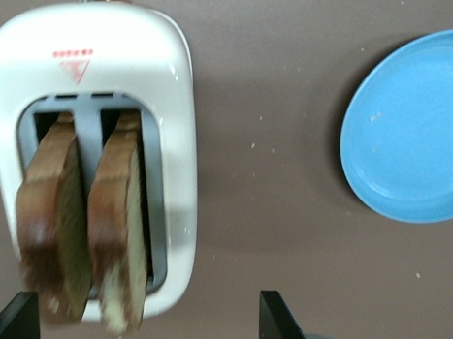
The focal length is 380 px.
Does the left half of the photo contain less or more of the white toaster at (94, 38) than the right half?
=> More.
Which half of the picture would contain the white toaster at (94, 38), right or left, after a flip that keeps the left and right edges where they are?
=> Left.
